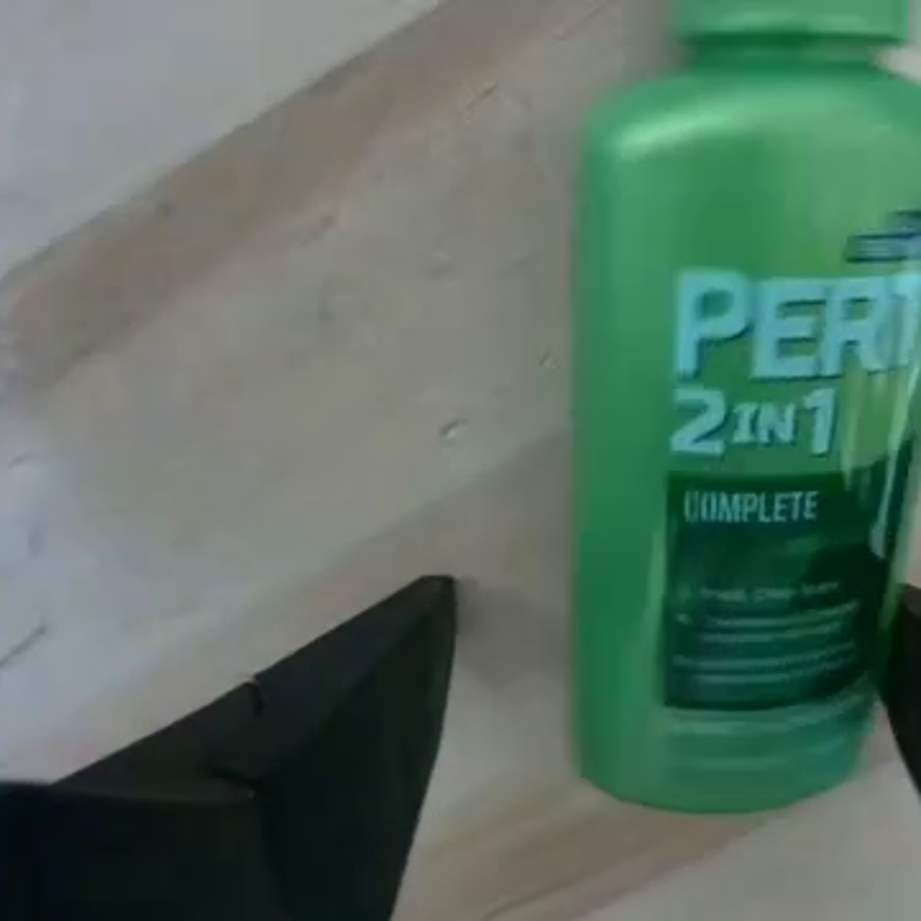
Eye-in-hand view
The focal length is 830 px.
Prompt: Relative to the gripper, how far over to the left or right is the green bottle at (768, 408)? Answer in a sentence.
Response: Taken left-right from the claw, the green bottle at (768, 408) is located 7 millimetres to the right.

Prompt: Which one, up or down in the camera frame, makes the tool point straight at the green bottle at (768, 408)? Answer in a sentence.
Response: In image space, the end effector points at the green bottle at (768, 408) after moving up.

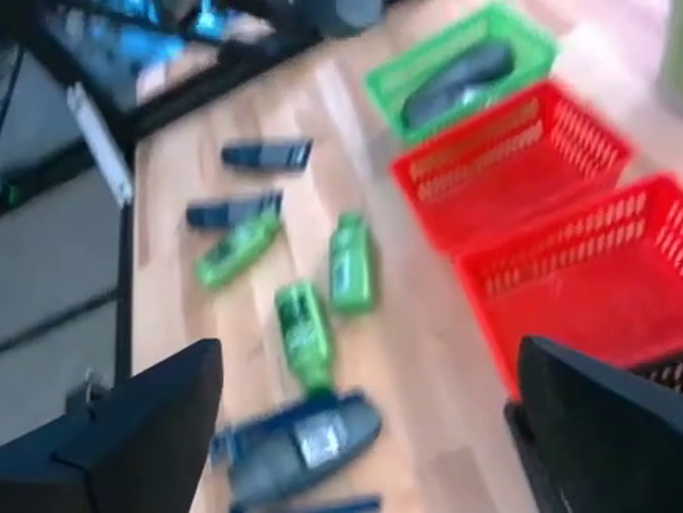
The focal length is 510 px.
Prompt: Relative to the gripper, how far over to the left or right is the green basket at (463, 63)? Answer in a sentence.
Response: Taken left-right from the claw, the green basket at (463, 63) is located 112 millimetres to the right.

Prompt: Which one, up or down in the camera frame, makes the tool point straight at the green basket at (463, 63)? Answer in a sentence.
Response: In image space, the end effector points at the green basket at (463, 63) after moving up.

